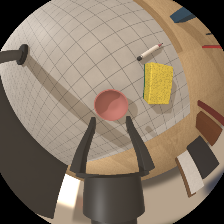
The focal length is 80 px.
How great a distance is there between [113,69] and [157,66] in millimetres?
97

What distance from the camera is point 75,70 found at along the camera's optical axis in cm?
16.4

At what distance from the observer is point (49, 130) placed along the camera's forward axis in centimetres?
27.0

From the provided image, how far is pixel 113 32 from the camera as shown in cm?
11.7

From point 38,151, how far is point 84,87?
548 mm

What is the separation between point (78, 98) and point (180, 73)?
0.31 meters

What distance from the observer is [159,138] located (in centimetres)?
119.2

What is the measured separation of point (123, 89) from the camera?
18.7 centimetres

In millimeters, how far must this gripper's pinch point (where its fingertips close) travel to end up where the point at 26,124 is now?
539

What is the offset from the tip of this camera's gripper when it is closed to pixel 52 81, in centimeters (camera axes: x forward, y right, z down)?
(1.7, -17.2, -10.6)

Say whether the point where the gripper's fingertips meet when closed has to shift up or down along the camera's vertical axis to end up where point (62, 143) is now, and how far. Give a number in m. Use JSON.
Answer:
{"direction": "down", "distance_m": 0.136}

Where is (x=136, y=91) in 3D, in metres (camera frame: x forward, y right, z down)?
(0.187, 0.060, -0.052)

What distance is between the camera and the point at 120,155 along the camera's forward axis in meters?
1.42

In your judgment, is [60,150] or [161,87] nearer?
[161,87]

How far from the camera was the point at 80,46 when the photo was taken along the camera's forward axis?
0.440 ft

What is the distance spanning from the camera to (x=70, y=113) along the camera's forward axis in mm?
225

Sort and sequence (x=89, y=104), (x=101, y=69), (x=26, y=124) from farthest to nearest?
(x=26, y=124) > (x=89, y=104) > (x=101, y=69)

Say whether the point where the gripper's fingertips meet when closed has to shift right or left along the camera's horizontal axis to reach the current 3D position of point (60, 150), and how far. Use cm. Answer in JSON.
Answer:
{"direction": "left", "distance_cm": 28.1}

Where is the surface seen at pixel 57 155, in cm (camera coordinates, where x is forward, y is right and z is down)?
(38.8, -36.9, 29.6)

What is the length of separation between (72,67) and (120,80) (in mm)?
125

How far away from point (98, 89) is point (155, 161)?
241.9 centimetres

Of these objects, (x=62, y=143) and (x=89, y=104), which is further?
(x=62, y=143)

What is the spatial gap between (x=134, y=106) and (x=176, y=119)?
0.18 metres

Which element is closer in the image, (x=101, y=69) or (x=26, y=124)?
(x=101, y=69)

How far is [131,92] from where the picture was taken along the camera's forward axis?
0.19 metres

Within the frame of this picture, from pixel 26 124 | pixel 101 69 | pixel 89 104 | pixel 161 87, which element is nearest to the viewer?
pixel 161 87

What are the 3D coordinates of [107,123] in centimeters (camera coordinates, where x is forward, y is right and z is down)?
(23.5, -1.4, 3.3)
